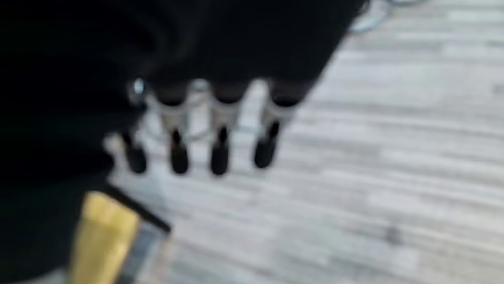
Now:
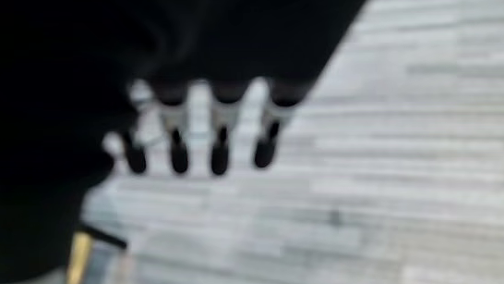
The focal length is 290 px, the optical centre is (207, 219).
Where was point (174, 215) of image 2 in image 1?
[221, 207]
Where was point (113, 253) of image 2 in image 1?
[157, 235]
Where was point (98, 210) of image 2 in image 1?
[147, 192]
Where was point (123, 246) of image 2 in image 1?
[167, 230]
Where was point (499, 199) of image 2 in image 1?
out of view
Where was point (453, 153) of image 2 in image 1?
out of view
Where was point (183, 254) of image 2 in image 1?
[225, 247]
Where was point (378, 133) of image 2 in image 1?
[454, 152]
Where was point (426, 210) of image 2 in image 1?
[496, 242]
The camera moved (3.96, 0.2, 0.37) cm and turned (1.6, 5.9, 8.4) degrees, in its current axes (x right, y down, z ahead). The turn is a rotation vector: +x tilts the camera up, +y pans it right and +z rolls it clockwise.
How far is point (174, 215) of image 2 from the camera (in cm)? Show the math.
Same point in image 1: (221, 207)
Lens distortion: small
With the camera's turn undone = (221, 207) rotated by (-1.6, -5.9, -8.4) degrees = (190, 215)
Shift in x = 190 − 174 = 16 px
Pixels from centre = 190 − 207 = -17 px
Depth = (focal length × move right − pixels from centre × move ahead) ÷ shift = (290 × 3.96 − (-17) × 0.37) ÷ 16 = (1148.4 − (-6.29)) ÷ 16 = 1154.69 ÷ 16 = 72.2 cm
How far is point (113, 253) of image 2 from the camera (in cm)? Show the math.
Same point in image 1: (157, 235)
Lens distortion: small
With the camera's turn undone = (157, 235) rotated by (-1.6, -5.9, -8.4) degrees = (129, 253)
Shift in x = 129 − 113 = 16 px
Pixels from centre = 129 − 207 = -78 px
Depth = (focal length × move right − pixels from centre × move ahead) ÷ shift = (290 × 3.96 − (-78) × 0.37) ÷ 16 = (1148.4 − (-28.86)) ÷ 16 = 1177.26 ÷ 16 = 73.6 cm
